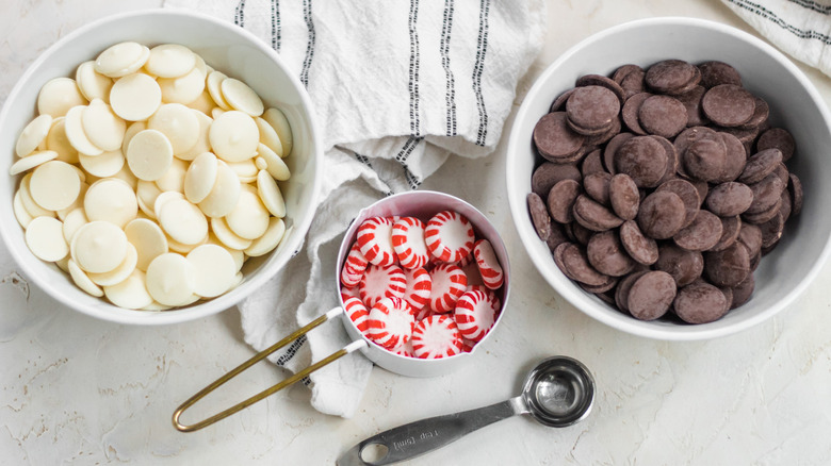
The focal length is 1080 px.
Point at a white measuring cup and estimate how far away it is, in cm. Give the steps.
Position in the image: (361, 340)
Edges: (179, 430), (489, 222)
Apparent size = sqrt((489 - 179)**2 + (430 - 222)**2) = 373 px
Physical size ~ 18.4 cm
Distance from the camera = focal length * physical size / apparent size = 1080 * 18.4 / 373 = 53.3 cm
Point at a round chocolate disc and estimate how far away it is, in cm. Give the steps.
Position in the image: (700, 303)
Edges: (672, 303), (729, 303)
Apparent size = 729 - 672 = 57 px
Physical size ~ 2.5 cm
Distance from the camera = focal length * physical size / apparent size = 1080 * 2.5 / 57 = 47.4 cm
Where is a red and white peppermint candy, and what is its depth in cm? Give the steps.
Position in the image: (436, 337)
Edges: (412, 343), (460, 333)
Apparent size = sqrt((460 - 412)**2 + (343 - 333)**2) = 49 px
Physical size ~ 2.4 cm
Distance from the camera = focal length * physical size / apparent size = 1080 * 2.4 / 49 = 52.9 cm
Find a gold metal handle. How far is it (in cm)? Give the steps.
Position in the image: (266, 390)
Edges: (175, 425), (364, 342)
Apparent size = sqrt((364 - 175)**2 + (425 - 342)**2) = 206 px
Physical size ~ 9.6 cm
Distance from the camera = focal length * physical size / apparent size = 1080 * 9.6 / 206 = 50.3 cm
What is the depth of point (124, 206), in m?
0.48
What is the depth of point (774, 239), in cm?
49.6
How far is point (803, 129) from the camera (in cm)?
50.0
